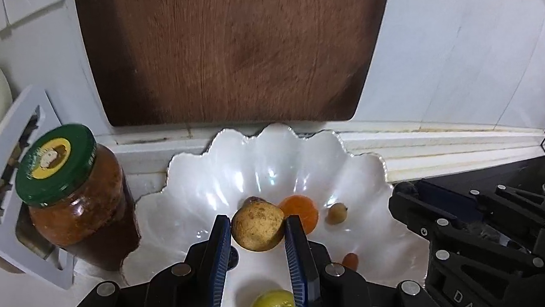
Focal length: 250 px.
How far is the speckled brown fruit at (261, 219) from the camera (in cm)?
12.3
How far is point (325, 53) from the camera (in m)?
0.205
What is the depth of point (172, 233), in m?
0.229
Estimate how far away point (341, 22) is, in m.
0.184
